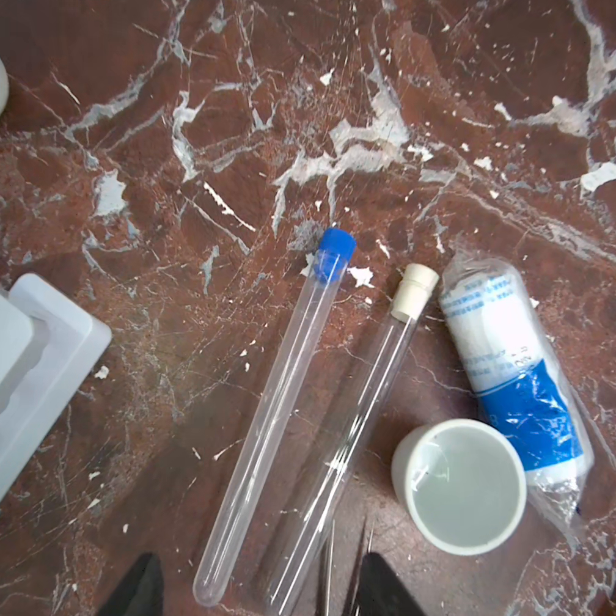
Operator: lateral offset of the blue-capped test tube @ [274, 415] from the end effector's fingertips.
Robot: Right: 0.3 inches.
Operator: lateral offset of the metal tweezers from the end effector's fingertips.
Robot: Right: 1.2 inches.
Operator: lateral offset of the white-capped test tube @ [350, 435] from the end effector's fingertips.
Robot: Right: 1.7 inches.
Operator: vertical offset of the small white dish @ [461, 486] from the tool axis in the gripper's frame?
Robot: Down: 1.4 inches.
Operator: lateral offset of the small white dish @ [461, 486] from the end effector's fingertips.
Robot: Right: 3.2 inches.
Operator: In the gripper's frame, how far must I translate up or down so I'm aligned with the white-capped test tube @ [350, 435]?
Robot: Down: 1.3 inches.
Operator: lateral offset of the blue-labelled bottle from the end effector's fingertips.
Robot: Right: 4.0 inches.
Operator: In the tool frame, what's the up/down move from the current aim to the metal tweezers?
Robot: Down: 3.6 inches.
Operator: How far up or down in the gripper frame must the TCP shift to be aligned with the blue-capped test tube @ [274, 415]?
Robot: Down: 0.9 inches.
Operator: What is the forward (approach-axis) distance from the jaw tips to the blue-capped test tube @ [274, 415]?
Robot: 3.6 inches.
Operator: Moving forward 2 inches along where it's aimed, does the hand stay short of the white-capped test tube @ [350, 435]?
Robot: Yes.
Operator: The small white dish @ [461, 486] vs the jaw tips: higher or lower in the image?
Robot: Higher.
